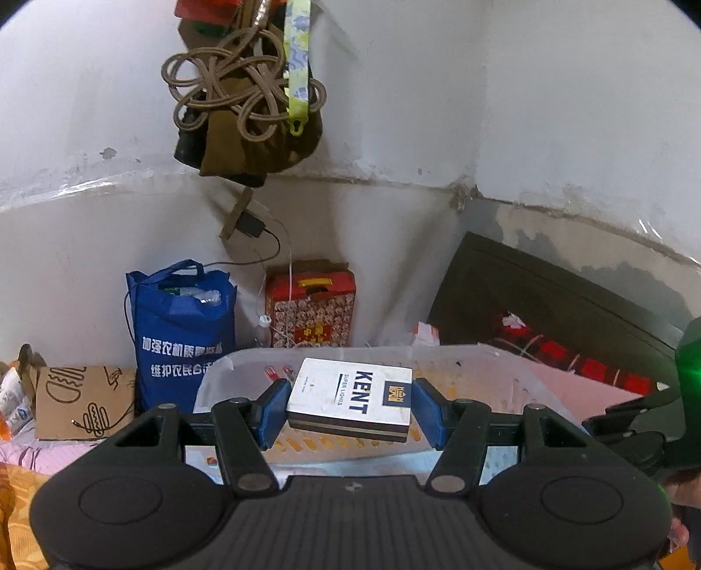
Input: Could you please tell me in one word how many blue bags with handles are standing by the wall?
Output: One
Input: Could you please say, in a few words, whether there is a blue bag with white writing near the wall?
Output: Yes, there is.
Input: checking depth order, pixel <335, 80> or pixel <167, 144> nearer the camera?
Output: Pixel <167, 144>
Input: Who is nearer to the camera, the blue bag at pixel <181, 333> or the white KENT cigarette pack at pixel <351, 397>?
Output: The white KENT cigarette pack
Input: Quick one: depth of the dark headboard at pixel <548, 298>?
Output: 88.0 centimetres
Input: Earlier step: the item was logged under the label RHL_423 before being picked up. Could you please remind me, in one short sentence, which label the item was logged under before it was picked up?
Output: The item was logged under the label RHL_423.
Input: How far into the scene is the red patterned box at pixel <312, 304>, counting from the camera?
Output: 91.2 centimetres
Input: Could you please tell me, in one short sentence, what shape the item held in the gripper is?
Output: It is a flat rectangular box.
